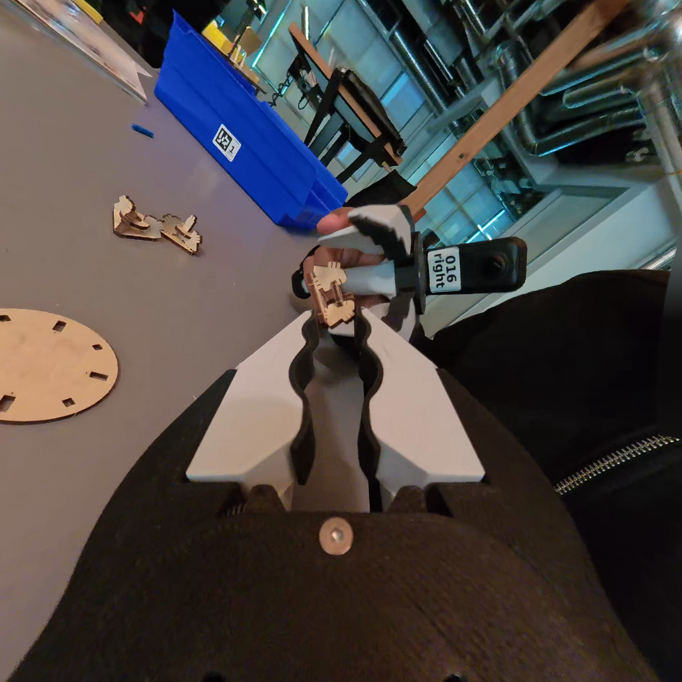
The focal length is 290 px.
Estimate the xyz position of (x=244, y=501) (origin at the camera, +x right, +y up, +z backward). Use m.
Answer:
(-0.021, -0.035, -0.063)

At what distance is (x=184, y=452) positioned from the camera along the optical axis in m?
0.068

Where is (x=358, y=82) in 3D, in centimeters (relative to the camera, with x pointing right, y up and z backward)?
(8.1, 119.2, -132.1)

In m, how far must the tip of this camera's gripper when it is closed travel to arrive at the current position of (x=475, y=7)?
4.978

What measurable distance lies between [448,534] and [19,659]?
4.43 inches

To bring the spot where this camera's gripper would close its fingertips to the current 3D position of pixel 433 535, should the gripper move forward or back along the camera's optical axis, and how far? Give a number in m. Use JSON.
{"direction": "back", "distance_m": 0.102}

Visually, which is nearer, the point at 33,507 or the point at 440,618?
the point at 440,618

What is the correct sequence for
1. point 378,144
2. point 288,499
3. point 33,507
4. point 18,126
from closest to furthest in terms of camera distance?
point 33,507, point 288,499, point 18,126, point 378,144

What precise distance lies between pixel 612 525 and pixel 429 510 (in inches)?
7.25

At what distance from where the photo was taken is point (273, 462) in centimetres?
6.7

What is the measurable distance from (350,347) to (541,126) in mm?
4458

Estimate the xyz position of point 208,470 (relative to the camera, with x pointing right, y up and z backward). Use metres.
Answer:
(-0.030, -0.029, -0.064)

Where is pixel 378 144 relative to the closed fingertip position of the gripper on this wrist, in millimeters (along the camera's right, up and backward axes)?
(191, 989, -1304)

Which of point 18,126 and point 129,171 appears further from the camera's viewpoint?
point 129,171

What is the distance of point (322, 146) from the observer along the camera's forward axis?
5.051 ft

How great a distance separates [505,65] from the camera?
118.11 inches

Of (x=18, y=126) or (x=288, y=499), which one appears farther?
(x=18, y=126)

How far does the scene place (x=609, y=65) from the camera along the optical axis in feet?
6.299

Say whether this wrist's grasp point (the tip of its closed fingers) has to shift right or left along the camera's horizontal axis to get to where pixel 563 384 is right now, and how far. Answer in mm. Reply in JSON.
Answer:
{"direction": "right", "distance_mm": 185}

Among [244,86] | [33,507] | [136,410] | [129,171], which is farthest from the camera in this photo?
[244,86]

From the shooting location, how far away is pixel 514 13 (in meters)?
2.929

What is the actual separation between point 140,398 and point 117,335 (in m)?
0.038

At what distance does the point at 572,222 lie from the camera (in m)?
2.904

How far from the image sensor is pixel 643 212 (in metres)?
2.423

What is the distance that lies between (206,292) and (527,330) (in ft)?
1.003

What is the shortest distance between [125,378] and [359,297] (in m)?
0.180

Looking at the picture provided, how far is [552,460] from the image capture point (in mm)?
208
